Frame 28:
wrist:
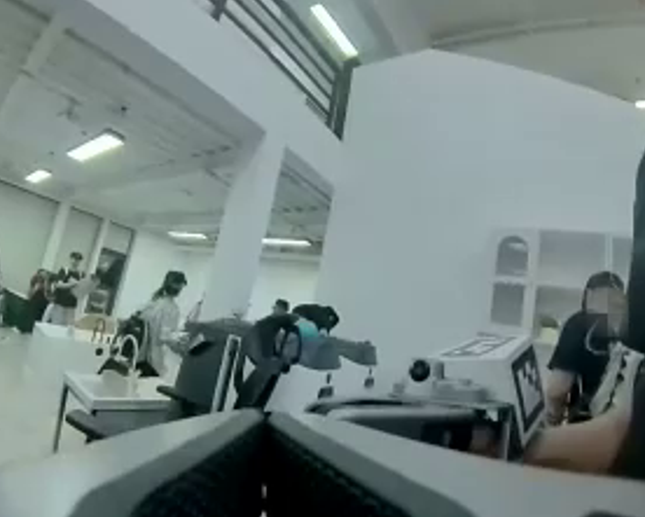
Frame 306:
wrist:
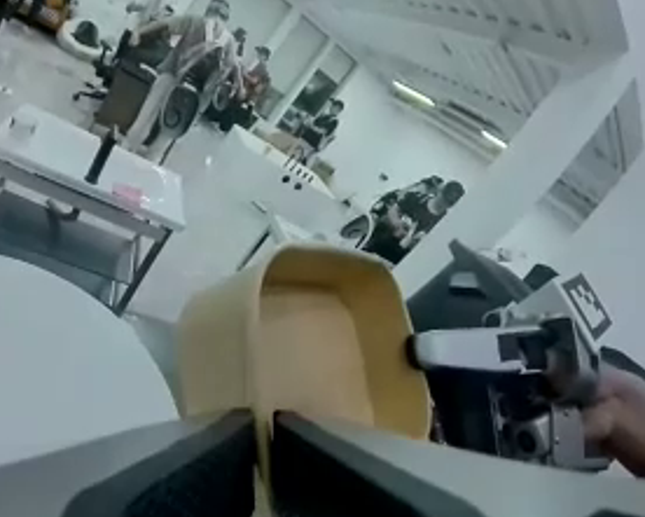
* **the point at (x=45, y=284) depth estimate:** 40 cm.
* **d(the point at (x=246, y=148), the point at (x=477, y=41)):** 243 cm.
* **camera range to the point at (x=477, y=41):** 275 cm.
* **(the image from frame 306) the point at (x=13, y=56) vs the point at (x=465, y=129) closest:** The point at (x=13, y=56).
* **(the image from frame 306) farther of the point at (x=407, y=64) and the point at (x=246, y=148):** The point at (x=407, y=64).
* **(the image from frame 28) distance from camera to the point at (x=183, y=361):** 149 cm.
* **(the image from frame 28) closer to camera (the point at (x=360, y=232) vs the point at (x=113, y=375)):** The point at (x=113, y=375).
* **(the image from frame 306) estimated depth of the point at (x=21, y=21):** 312 cm.
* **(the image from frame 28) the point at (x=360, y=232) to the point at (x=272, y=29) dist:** 184 cm.
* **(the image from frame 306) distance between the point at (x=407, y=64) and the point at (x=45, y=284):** 529 cm.
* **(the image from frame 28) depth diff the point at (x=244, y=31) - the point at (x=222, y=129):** -60 cm.
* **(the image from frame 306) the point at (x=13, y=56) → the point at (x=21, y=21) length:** 143 cm.
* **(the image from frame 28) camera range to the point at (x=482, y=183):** 244 cm.
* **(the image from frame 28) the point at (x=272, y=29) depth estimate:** 260 cm.
